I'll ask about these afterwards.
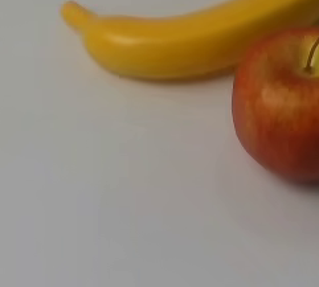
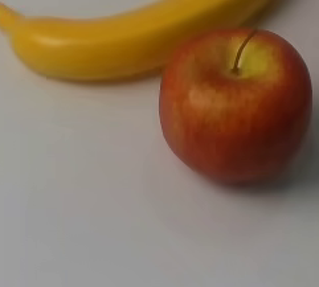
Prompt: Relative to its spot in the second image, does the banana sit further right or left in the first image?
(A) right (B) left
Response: (A)

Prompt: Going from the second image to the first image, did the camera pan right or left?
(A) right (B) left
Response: (B)

